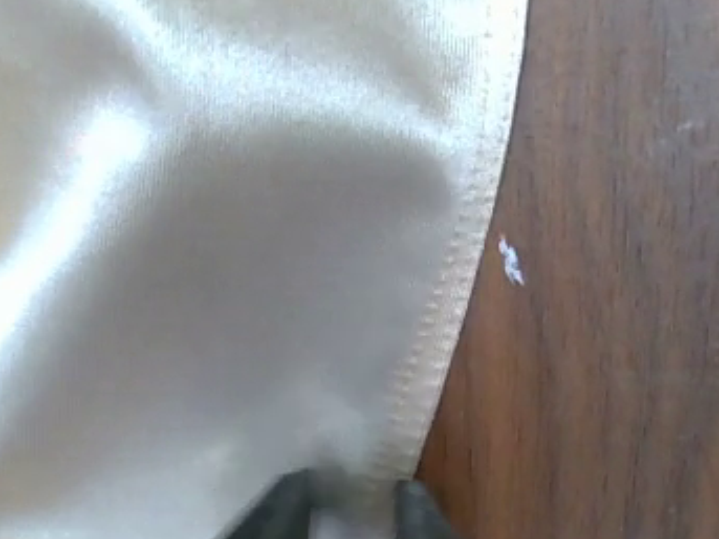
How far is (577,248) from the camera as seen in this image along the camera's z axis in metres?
0.139

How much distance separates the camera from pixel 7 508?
157 mm

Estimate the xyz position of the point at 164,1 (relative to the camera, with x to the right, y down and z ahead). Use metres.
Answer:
(-0.032, -0.044, 0.141)

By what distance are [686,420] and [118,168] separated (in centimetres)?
10.8

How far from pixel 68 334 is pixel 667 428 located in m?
0.108

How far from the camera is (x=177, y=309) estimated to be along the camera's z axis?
0.483 feet

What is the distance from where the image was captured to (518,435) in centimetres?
14.3

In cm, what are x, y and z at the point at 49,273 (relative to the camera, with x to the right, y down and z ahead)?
(-5.5, 0.1, 14.7)

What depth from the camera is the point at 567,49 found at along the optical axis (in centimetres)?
13.7

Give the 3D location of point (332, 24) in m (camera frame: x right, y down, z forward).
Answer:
(-0.004, -0.040, 0.140)

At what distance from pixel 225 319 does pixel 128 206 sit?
2.5 centimetres

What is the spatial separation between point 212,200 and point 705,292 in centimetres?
8.6

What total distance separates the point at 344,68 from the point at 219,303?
1.79 inches

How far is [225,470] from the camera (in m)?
0.151

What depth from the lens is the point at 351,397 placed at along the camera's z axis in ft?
0.479

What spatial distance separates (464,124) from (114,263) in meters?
0.065

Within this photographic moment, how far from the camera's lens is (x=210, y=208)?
143mm

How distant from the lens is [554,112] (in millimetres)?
138
